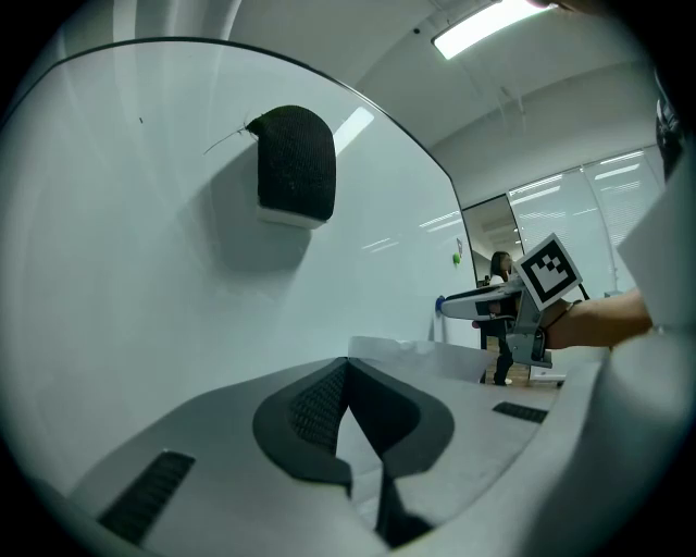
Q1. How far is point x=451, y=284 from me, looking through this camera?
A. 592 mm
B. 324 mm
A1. B.

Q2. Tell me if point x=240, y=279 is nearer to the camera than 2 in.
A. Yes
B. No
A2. B.

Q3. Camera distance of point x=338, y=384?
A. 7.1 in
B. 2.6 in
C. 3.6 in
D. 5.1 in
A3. C.

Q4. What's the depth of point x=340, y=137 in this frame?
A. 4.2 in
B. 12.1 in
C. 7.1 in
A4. C.

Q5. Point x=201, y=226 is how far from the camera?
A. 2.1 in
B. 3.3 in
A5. B.

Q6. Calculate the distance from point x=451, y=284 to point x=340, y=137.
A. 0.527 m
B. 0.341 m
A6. B.

